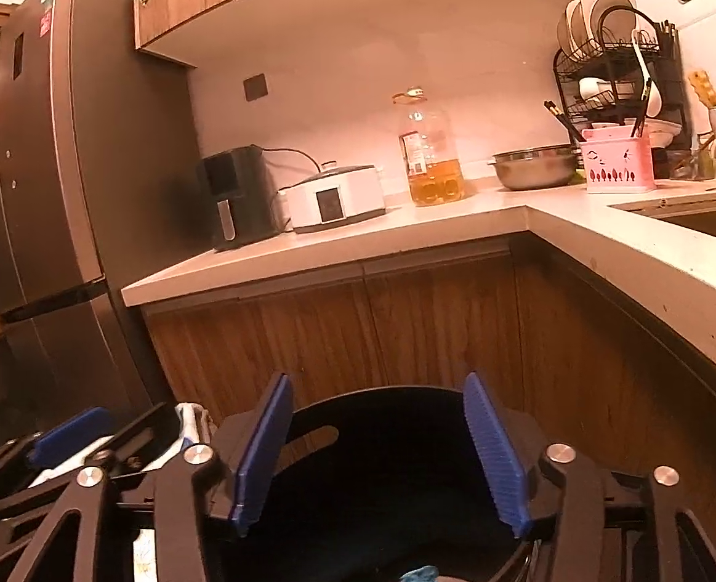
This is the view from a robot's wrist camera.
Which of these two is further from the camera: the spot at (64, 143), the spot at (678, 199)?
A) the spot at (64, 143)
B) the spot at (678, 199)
A) the spot at (64, 143)

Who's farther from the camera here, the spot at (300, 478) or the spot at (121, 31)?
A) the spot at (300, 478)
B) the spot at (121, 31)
B) the spot at (121, 31)

